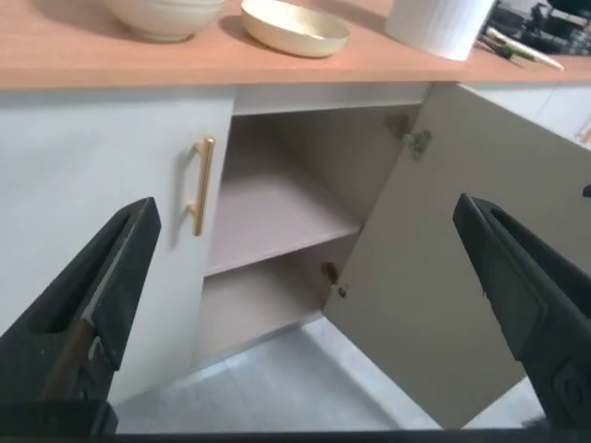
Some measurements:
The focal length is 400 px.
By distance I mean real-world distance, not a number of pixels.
[INFO] distance the spot at (10,175) to the spot at (49,110): 7 centimetres
[INFO] the spot at (49,110) depth estimate: 33 centimetres
[INFO] the spot at (205,390) depth from viewpoint: 91 centimetres
[INFO] the spot at (530,83)–the spot at (205,390) distance: 95 centimetres
